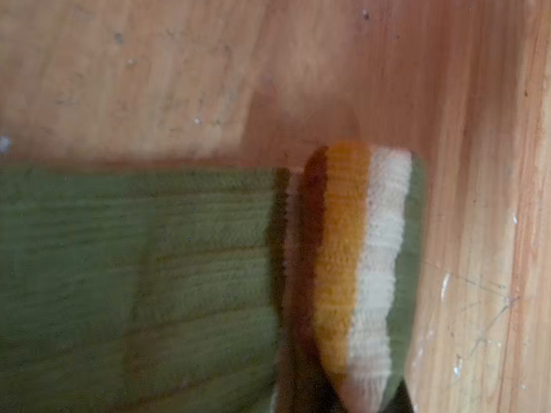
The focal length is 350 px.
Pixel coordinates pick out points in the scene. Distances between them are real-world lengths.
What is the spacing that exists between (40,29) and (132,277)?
0.052m

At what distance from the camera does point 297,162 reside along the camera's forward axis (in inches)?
3.99

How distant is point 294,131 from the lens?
10.1cm

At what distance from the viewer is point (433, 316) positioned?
0.117 m

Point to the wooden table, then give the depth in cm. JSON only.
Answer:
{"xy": [234, 29], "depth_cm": 9.6}

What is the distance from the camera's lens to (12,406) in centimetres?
8.2

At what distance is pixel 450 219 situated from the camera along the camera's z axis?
0.393 feet

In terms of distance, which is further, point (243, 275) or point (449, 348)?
point (449, 348)

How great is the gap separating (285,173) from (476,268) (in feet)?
0.281

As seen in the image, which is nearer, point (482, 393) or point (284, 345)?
point (284, 345)

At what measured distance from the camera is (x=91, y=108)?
0.287 ft

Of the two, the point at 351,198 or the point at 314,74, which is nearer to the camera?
the point at 351,198

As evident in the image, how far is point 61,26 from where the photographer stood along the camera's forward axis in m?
0.086

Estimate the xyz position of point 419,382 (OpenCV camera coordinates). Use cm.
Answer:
(5.1, 5.8, 11.5)

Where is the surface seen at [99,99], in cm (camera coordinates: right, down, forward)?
(-3.7, -2.3, 8.8)

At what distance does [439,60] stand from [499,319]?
10.2 centimetres

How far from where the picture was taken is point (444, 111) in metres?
0.118

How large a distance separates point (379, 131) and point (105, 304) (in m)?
0.085
